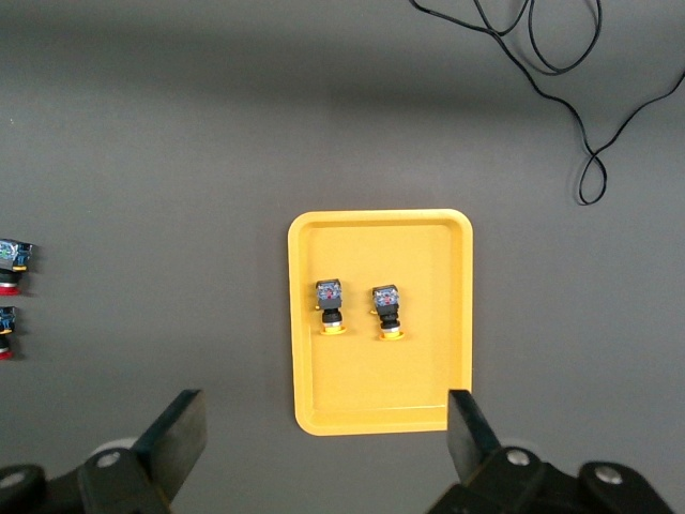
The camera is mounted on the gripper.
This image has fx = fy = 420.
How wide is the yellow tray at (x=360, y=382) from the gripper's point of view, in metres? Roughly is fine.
Approx. 0.26 m
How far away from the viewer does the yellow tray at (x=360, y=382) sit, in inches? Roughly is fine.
Approx. 25 in
